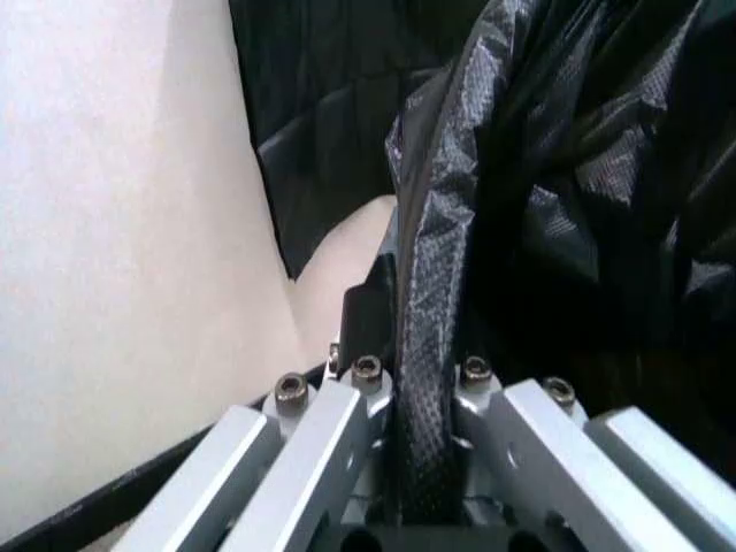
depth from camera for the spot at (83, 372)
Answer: 38.7 cm
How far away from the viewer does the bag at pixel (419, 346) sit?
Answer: 9.0 cm
